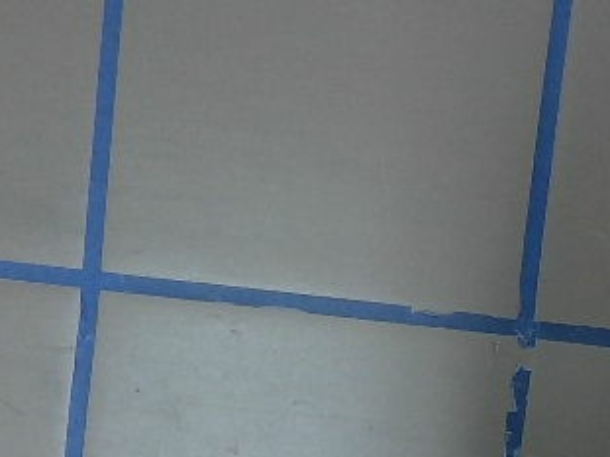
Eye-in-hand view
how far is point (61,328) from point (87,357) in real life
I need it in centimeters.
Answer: 2.1
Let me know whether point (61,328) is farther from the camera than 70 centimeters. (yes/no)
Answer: no
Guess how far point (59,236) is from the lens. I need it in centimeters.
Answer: 51.3
